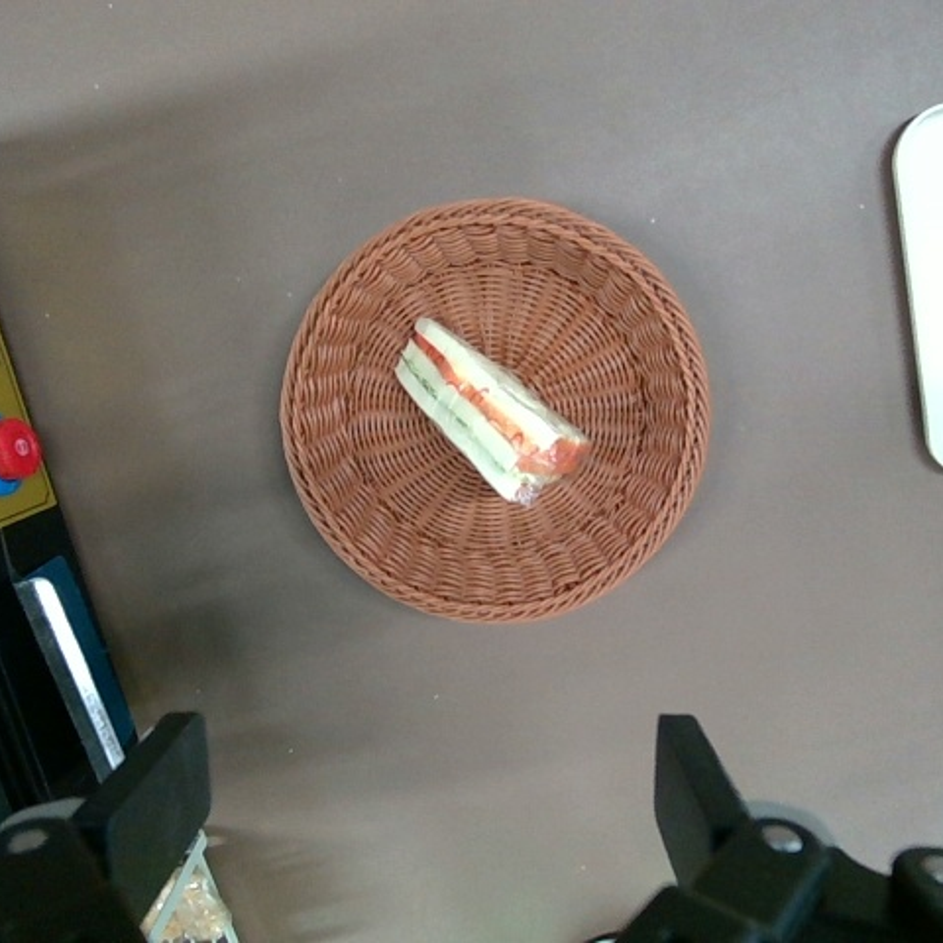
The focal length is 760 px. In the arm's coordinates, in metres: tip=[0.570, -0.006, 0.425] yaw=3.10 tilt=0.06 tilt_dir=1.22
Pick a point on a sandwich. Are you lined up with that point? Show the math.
Sandwich: pixel (490, 409)
Spot straight below the gripper: (480, 455)
Gap right in the image ≈ 0.006 m
Gap up in the image ≈ 0.027 m
Image right, in the arm's axes = (cos(yaw), sin(yaw)) = (cos(3.10), sin(3.10)) = (-0.999, 0.042)
Image up, in the arm's axes = (-sin(yaw), cos(yaw)) = (-0.042, -0.999)
Move = gap right × image right + gap up × image up = 0.006 × (-0.999, 0.042) + 0.027 × (-0.042, -0.999) = (-0.007, -0.027) m
Target = tip + move = (0.570, -0.006) + (-0.007, -0.027) = (0.563, -0.033) m
Length of the move = √((-0.007)² + (-0.027)²) = 0.028 m
Lined up (within 0.02 m)? 0.028 ≥ 0.02, so no
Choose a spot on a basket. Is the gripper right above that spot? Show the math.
Basket: pixel (350, 513)
Spot straight below the gripper: (480, 455)
Gap right in the image ≈ -0.098 m
Gap up in the image ≈ -0.057 m
Image right, in the arm's axes = (cos(yaw), sin(yaw)) = (cos(3.10), sin(3.10)) = (-0.999, 0.042)
Image up, in the arm's axes = (-sin(yaw), cos(yaw)) = (-0.042, -0.999)
Move = gap right × image right + gap up × image up = -0.098 × (-0.999, 0.042) + (-0.057) × (-0.042, -0.999) = (0.100, 0.053) m
Target = tip + move = (0.570, -0.006) + (0.100, 0.053) = (0.670, 0.047) m
Length of the move = √(0.100² + 0.053²) = 0.113 m
Lined up (within 0.02 m)? 0.113 ≥ 0.02, so no
